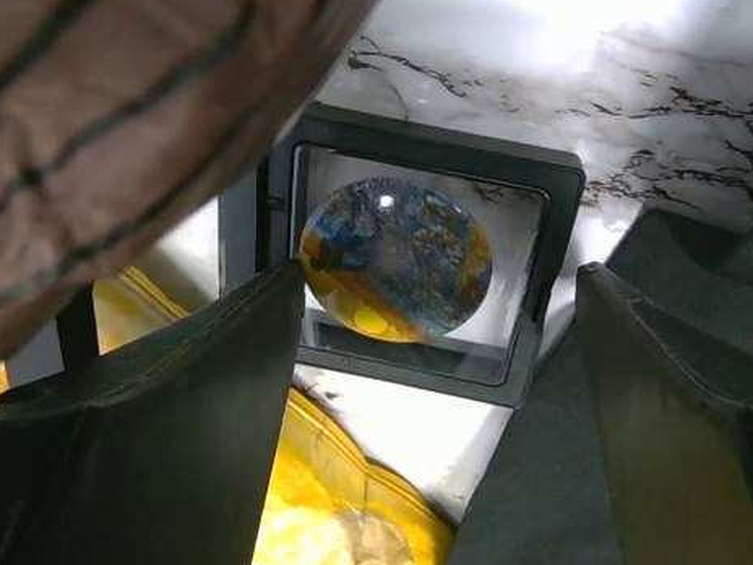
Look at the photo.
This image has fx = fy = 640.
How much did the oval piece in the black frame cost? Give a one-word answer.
Unknown
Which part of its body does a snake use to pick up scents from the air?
A snake flicks out its tongue to collect scent particles from the air.
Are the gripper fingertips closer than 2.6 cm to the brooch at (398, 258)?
yes
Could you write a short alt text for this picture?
A glossy oval piece in mottled blue and yellow sits in a black-framed clear case on a marble-patterned surface, between two dark gripper fingers.
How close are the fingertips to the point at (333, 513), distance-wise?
Around 7.5 cm to the point at (333, 513).
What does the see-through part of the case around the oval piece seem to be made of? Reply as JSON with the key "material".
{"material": "clear plastic"}
